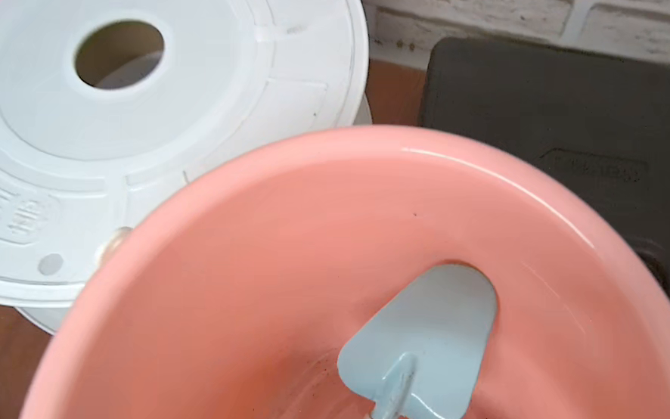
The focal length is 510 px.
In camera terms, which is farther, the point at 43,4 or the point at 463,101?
the point at 43,4

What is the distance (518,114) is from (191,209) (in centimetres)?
23.2

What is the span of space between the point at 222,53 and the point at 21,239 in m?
0.151

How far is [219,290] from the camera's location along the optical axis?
0.693ft

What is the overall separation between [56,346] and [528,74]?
31.0 centimetres

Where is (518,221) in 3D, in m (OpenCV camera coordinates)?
(0.071, 0.005, 0.190)

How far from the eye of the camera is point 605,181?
0.308m

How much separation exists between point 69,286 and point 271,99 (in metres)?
0.144

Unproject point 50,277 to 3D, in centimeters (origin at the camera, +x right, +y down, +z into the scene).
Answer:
(-14.4, 3.4, 28.2)

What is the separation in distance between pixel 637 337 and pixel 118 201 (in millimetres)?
264

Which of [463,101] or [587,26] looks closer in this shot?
[463,101]

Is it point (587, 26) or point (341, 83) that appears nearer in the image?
point (341, 83)

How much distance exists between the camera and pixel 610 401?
185mm

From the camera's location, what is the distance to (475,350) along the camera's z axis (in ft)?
0.752

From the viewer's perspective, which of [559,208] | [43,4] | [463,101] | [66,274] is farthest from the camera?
[43,4]

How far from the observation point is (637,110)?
32.7 cm

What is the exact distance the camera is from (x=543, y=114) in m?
0.332

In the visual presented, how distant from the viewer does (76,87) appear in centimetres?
33.6

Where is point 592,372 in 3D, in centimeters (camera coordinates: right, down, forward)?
(10.5, 6.2, 19.2)

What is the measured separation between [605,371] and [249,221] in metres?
0.150

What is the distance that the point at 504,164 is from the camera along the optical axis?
0.189m

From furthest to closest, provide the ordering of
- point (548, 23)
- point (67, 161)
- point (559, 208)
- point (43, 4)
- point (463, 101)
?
point (548, 23)
point (43, 4)
point (463, 101)
point (67, 161)
point (559, 208)

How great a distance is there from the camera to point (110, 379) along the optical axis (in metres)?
0.179
